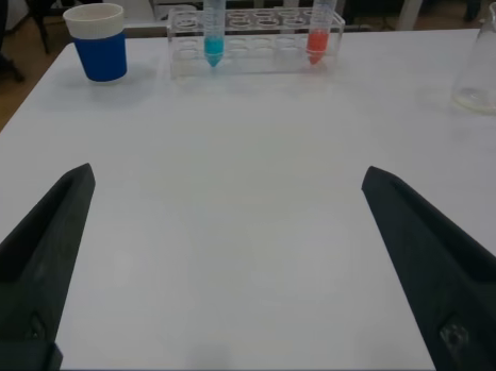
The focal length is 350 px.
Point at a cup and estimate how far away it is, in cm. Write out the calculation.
Position in the image: (95, 20)
Endpoints: (75, 44), (125, 41)
Apparent size = √((125 - 75)² + (44 - 41)²) = 50 px
Real size ≈ 6.4 cm
Depth = focal length × real size / apparent size = 350 × 6.4 / 50 = 44.8 cm
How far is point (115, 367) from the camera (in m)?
0.214
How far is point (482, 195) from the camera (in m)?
0.313
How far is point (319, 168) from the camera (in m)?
0.346
